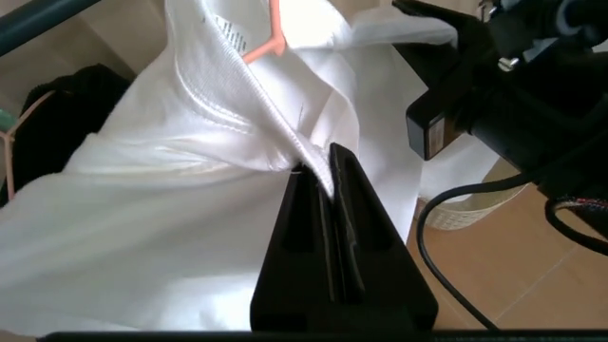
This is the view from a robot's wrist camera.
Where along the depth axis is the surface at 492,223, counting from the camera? About 1228 mm.
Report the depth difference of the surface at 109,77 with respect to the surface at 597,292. About -543 mm.
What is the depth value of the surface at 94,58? About 504 mm.
